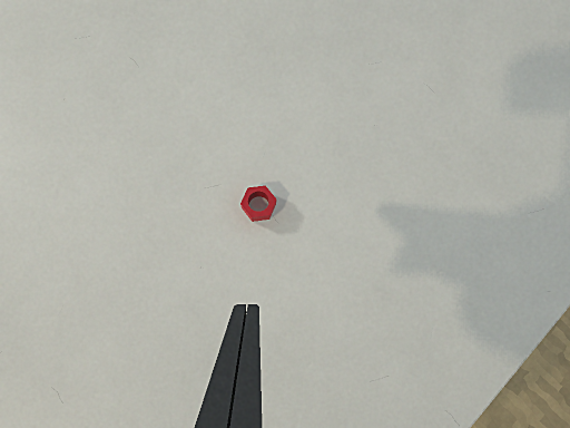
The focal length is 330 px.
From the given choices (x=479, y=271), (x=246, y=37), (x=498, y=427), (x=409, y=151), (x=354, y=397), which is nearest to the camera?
(x=354, y=397)

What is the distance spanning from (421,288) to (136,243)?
0.576 ft

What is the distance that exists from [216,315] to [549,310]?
201mm

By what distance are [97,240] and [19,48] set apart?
15.8 centimetres

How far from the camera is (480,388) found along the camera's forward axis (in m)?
0.19

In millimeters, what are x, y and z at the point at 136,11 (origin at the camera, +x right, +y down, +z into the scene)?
(-112, -153, 252)

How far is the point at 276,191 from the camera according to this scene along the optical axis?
0.22 meters

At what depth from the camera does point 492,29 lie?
10.39 inches

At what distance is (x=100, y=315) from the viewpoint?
0.624ft

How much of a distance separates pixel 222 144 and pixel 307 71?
0.277 ft

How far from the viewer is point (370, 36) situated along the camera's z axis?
0.840ft

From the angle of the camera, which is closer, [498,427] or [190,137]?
[190,137]

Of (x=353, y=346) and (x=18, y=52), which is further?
(x=18, y=52)

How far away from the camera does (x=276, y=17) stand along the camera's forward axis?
257 millimetres

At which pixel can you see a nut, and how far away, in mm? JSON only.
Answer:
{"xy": [258, 193], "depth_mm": 209}

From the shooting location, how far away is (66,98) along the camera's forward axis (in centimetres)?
22.8

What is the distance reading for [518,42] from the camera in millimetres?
261

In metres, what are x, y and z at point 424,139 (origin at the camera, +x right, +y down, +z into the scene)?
(0.098, -0.052, 0.233)
